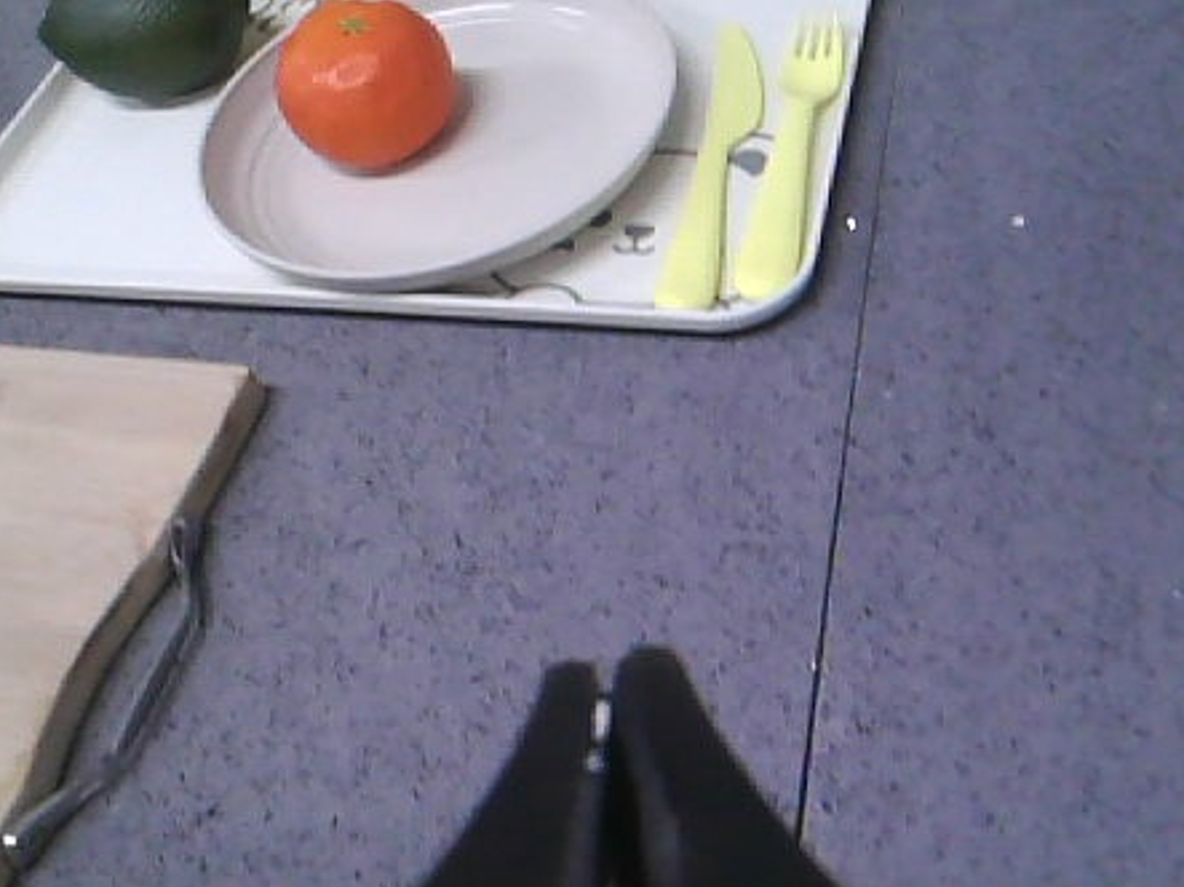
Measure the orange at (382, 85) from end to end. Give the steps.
Actual size: about 7.0 cm
Opposite edges: (276, 85), (455, 85)
Apparent size = 455 - 276 = 179 px
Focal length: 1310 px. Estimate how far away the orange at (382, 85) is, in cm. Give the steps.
Distance from the camera = focal length * actual size / apparent size = 1310 * 7.0 / 179 = 51.2 cm
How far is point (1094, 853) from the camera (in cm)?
33.0
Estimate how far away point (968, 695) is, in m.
0.362
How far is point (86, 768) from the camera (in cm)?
39.5
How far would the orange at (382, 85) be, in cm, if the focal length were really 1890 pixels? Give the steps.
Distance from the camera = focal length * actual size / apparent size = 1890 * 7.0 / 179 = 73.9 cm
